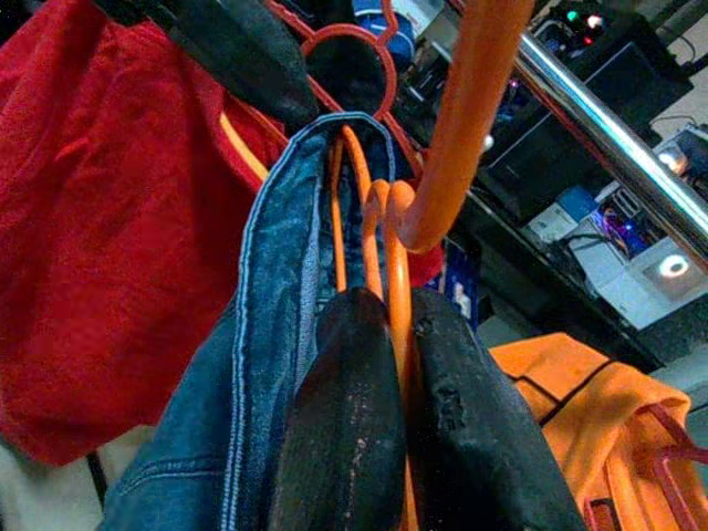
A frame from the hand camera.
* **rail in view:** yep
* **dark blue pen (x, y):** not in frame
